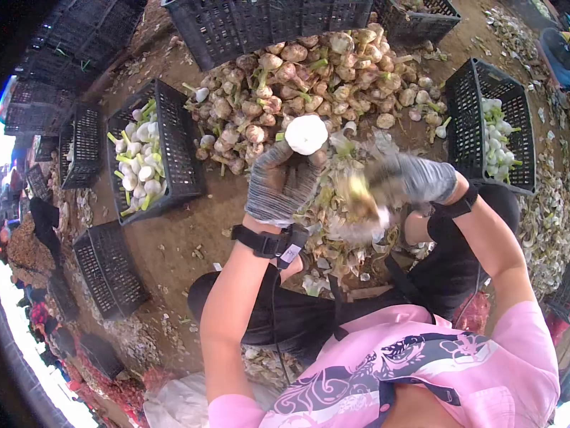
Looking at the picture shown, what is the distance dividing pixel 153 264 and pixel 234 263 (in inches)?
32.52

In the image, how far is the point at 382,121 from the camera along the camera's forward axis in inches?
24.37

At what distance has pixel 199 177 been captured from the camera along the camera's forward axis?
751 millimetres

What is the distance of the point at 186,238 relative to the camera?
81.5 cm

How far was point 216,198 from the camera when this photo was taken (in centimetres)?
77.9

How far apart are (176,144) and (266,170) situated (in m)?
0.56

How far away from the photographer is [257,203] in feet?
0.91

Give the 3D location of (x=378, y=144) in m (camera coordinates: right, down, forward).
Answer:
(0.314, -0.240, 0.670)

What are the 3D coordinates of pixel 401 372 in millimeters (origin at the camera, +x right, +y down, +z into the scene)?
(133, 193, 184)

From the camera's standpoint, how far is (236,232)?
0.30 m

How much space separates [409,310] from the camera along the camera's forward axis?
363mm

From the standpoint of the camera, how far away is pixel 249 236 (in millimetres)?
291

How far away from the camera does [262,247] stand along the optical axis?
0.953ft

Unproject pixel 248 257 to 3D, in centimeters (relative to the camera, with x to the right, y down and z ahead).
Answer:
(-4.9, 5.7, 28.8)
